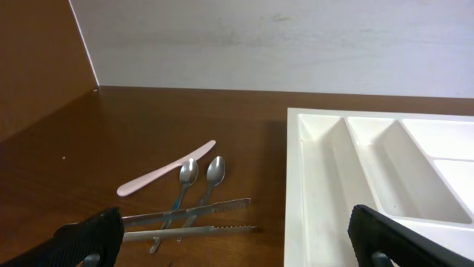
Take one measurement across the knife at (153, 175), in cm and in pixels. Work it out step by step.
Physical size ≈ 16.8 cm
Opposite edges: (117, 193), (214, 145)
Size in the image = √((214 - 117)² + (193 - 145)²) = 108 px
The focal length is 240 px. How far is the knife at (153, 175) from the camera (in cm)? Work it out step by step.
Distance = focal length × physical size / size in the image = 240 × 16.8 / 108 = 37.3 cm
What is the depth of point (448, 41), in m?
0.487
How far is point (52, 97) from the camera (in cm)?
57.2
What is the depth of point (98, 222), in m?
0.080
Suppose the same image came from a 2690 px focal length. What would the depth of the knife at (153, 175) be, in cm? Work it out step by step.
Distance = focal length × physical size / size in the image = 2690 × 16.8 / 108 = 418.4 cm
